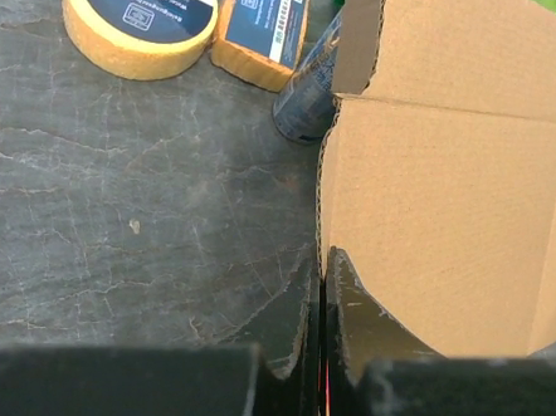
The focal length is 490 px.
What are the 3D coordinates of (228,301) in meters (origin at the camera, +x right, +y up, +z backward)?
(-0.034, -0.066, -0.357)

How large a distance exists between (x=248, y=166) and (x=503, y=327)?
0.730 feet

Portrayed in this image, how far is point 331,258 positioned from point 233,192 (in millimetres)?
257

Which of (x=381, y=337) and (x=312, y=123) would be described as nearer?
(x=381, y=337)

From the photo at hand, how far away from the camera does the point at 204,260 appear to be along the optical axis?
361 millimetres

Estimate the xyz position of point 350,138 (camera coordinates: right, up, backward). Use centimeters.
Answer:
(2.4, 2.3, -16.3)

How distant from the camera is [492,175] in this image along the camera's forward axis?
0.798ft

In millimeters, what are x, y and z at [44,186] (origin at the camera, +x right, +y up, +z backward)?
(-151, 14, -339)

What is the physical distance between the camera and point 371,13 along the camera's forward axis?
0.146 metres

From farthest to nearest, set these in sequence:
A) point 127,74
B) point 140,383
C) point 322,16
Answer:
point 322,16
point 127,74
point 140,383

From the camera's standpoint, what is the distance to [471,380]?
3.2 centimetres

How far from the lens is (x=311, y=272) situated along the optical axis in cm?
12.4

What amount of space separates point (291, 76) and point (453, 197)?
0.698ft

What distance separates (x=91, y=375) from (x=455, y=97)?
0.638ft

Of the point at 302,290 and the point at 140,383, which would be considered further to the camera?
the point at 302,290

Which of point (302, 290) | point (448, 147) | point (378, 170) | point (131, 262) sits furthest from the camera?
point (131, 262)

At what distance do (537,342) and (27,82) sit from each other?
405 millimetres

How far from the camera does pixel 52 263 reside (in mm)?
325

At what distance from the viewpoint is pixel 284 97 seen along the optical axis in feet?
1.303

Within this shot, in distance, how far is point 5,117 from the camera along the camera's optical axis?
1.130ft

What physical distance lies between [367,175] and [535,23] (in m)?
0.137

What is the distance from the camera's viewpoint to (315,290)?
4.37 inches

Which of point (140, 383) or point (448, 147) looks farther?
point (448, 147)
